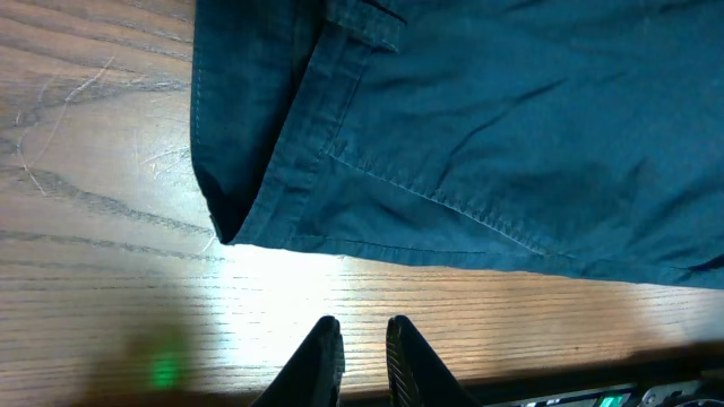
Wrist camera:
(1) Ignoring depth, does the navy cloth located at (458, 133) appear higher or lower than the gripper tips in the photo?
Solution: higher
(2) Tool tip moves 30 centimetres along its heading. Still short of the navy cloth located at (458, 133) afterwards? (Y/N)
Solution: N
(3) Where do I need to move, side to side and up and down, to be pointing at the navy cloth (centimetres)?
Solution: 5 centimetres to the right / 2 centimetres up
